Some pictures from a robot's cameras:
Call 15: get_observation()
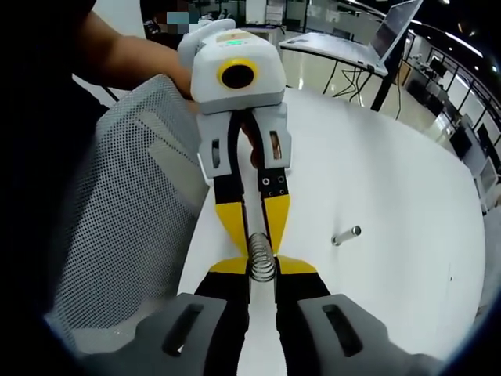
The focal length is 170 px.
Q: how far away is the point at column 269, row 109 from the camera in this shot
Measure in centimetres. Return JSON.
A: {"result_cm": 12.5}
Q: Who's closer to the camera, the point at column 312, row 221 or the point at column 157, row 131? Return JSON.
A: {"result": "point at column 157, row 131"}
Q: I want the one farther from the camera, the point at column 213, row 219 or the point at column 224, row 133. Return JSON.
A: {"result": "point at column 213, row 219"}
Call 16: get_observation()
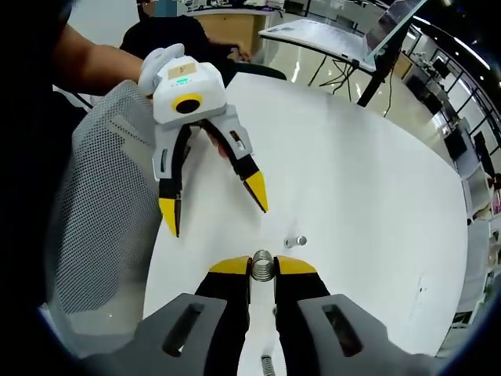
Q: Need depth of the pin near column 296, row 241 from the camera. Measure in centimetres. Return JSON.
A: {"result_cm": 17.9}
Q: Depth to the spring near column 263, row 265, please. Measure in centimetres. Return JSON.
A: {"result_cm": 10.6}
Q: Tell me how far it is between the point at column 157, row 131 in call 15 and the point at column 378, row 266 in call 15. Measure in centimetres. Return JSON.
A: {"result_cm": 37.6}
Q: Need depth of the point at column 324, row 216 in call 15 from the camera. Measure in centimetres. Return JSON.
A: {"result_cm": 22.7}
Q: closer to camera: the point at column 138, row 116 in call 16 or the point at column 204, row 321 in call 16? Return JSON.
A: {"result": "point at column 204, row 321 in call 16"}
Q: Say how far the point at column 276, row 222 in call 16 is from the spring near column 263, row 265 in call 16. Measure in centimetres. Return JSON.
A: {"result_cm": 13.7}
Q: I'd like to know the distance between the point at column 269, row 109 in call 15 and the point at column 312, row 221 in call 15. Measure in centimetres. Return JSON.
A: {"result_cm": 16.6}
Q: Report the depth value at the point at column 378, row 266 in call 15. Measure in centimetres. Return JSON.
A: {"result_cm": 18.0}
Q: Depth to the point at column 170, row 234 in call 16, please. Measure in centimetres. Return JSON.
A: {"result_cm": 22.4}
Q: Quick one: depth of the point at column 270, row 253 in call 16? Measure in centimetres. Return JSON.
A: {"result_cm": 22.2}
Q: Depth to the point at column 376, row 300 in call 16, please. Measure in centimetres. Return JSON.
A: {"result_cm": 18.7}
